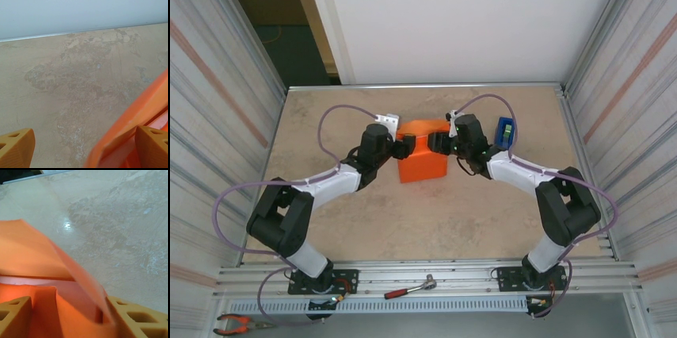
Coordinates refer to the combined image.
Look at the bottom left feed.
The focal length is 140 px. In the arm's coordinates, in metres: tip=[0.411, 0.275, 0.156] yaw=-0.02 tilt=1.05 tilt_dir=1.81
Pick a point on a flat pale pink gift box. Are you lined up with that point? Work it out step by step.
Flat pale pink gift box: at (26, 281)
Spot straight below the gripper: (68, 302)
Error right in the image ~ -0.033 m
Error up in the image ~ 0.017 m
Image right, in the arm's axes = (cos(yaw), sin(yaw)) = (cos(-0.02), sin(-0.02)) = (1.000, -0.020)
Image up, in the arm's axes = (-sin(yaw), cos(yaw)) = (0.020, 1.000)
Move = error right * image right + error up * image up = -0.033 * (1.000, -0.020) + 0.017 * (0.020, 1.000) = (-0.033, 0.018) m
New position = tip + move = (0.411, 0.275) + (-0.033, 0.018) = (0.378, 0.293) m
Length of the move = sqrt((-0.033)**2 + 0.018**2) = 0.038 m
Lined up (within 0.02 m)? 0.038 >= 0.02, so no
